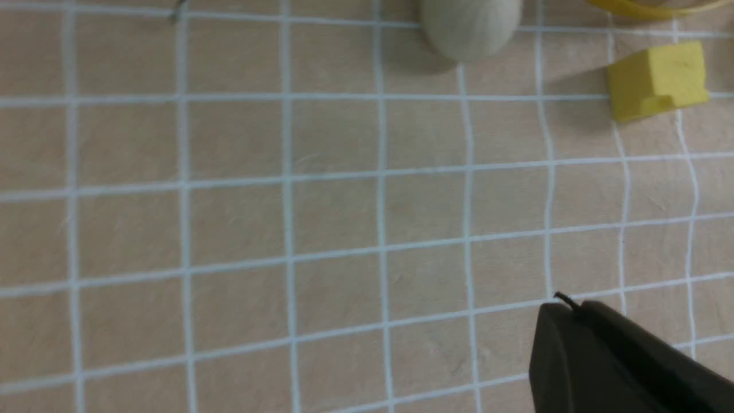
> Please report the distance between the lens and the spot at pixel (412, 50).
Around 283 mm
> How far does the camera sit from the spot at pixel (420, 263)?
Around 278 mm
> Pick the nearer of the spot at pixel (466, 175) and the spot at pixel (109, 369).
The spot at pixel (109, 369)
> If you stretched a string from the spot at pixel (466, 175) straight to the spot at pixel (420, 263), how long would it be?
Around 55 mm
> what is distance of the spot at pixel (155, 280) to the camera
Around 246 mm
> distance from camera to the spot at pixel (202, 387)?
Around 250 mm
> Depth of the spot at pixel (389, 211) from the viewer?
Around 275 mm
